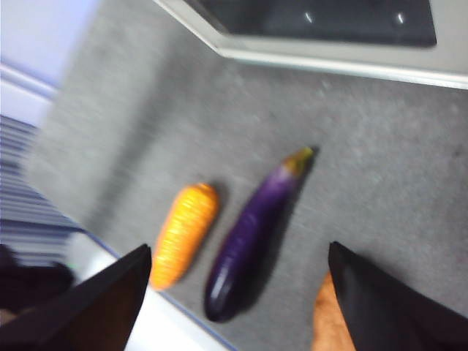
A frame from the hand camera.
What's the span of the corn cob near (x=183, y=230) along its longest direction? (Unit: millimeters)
137
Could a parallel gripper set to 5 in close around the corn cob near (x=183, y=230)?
yes
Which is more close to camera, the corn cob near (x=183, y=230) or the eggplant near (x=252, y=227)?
eggplant
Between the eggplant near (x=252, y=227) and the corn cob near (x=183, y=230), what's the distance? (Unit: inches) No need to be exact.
4
